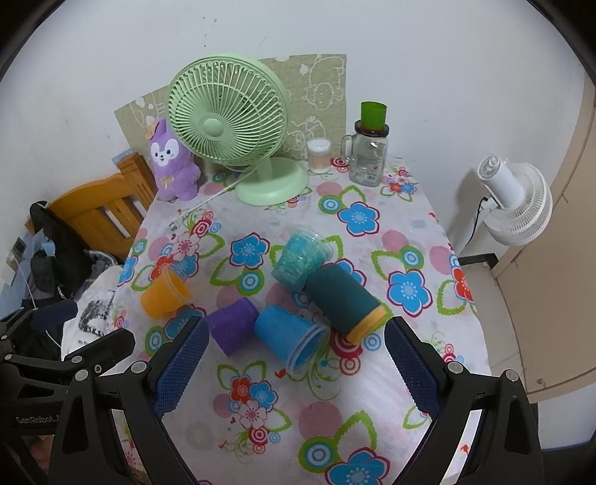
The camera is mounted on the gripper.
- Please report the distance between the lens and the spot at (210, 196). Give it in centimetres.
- 52.9 cm
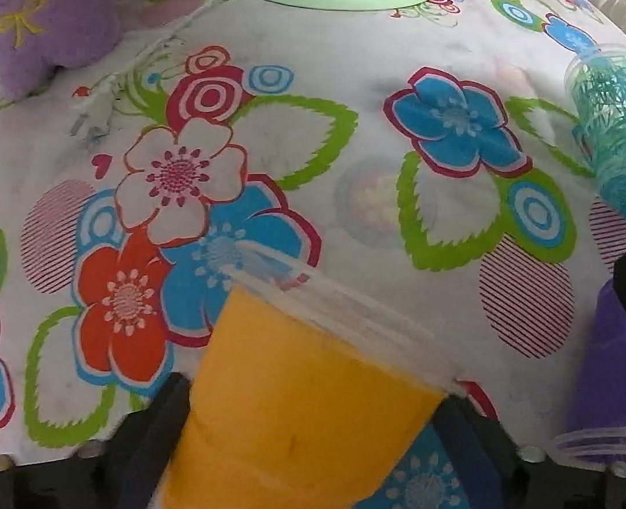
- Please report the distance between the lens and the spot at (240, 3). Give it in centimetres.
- 22.2 cm
